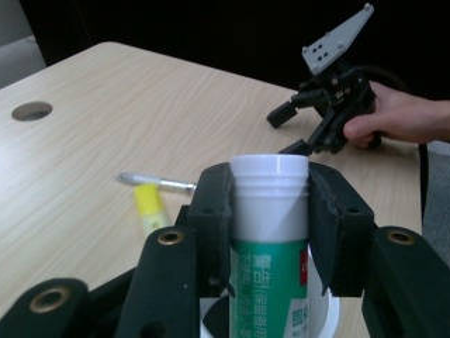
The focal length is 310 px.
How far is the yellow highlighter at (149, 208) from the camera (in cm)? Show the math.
True span ≈ 2.4 cm
Edges: (138, 212), (162, 204)
Span in pixels = √((162 − 138)² + (212 − 204)²) = 25 px
Depth = focal length × true span / span in pixels = 310 × 2.4 / 25 = 29.8 cm
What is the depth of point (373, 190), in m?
0.37
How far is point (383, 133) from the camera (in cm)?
39.5
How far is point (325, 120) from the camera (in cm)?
35.6
